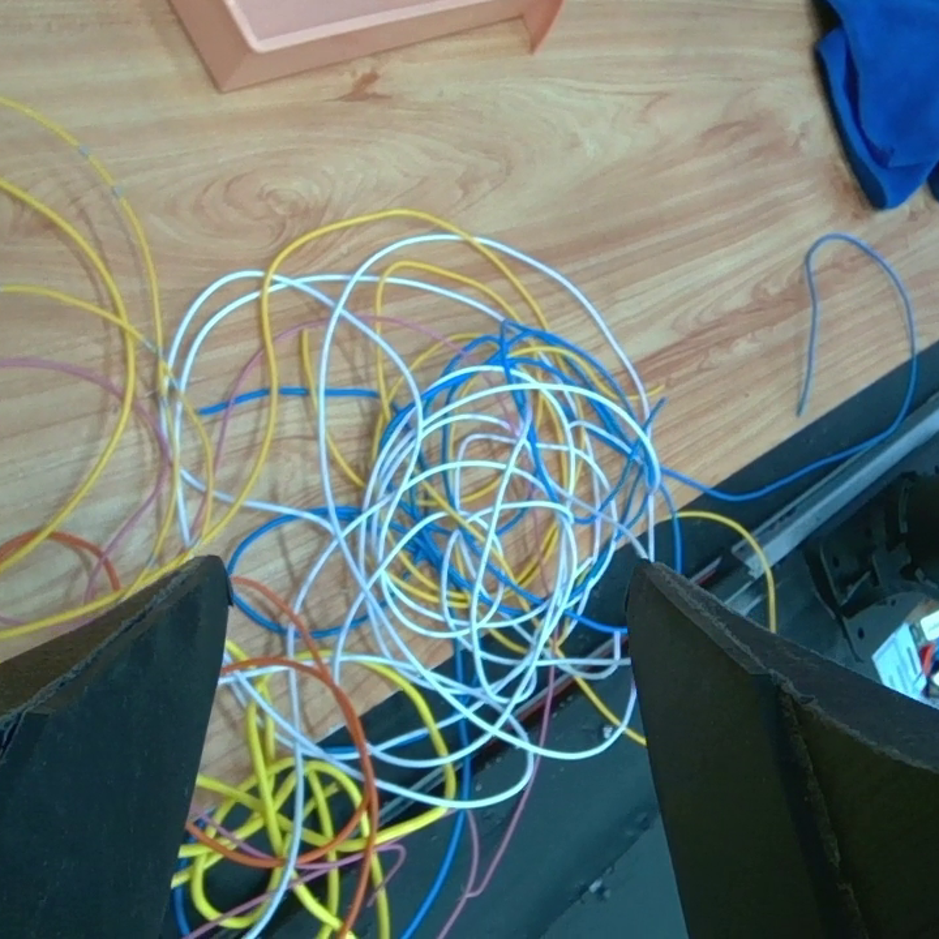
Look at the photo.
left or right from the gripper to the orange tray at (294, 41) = left
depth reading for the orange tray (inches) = 10
